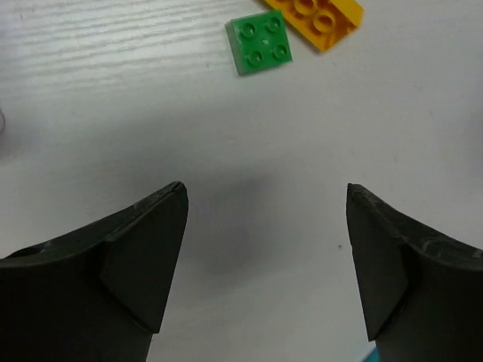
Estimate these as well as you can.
| grip width for the green brick at column 258, row 36 | 3 centimetres |
